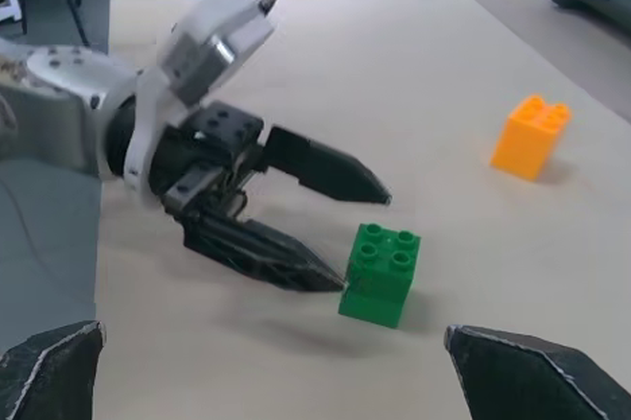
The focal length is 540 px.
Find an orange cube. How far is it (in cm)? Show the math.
Pixel: (534, 125)
Opposite edges: (516, 174), (545, 102)
Size in the image = sqrt((545 - 516)**2 + (174 - 102)**2) = 78 px
True size ~ 4.9 cm
Distance = focal length * true size / size in the image = 540 * 4.9 / 78 = 33.9 cm
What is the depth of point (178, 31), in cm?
22.0
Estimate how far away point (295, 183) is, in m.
0.342
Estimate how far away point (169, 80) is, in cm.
23.4
